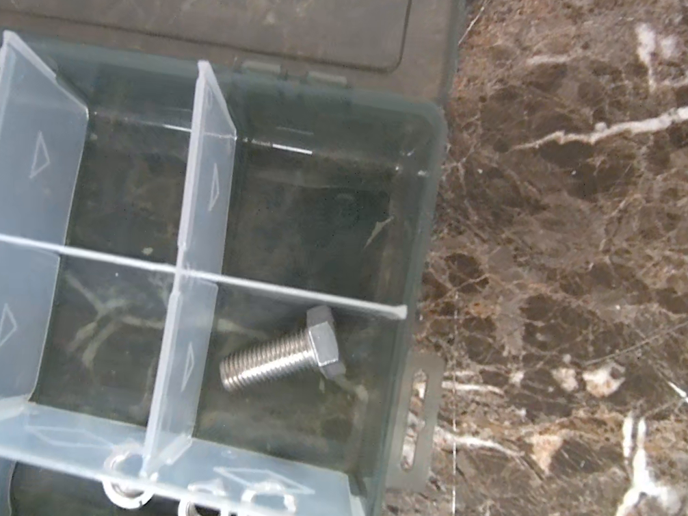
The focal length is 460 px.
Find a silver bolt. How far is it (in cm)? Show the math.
Location: (309, 349)
Edge pixels: (220, 366), (336, 339)
Size in pixels = sqrt((336 - 220)^2 + (366 - 339)^2) = 119 px
Physical size: about 4.9 cm
Distance from the camera = focal length * physical size / size in pixels = 460 * 4.9 / 119 = 18.9 cm
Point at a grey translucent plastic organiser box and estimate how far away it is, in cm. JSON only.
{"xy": [282, 454], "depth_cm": 19.8}
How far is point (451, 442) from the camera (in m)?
0.195
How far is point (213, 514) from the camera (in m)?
0.196
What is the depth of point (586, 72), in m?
0.198
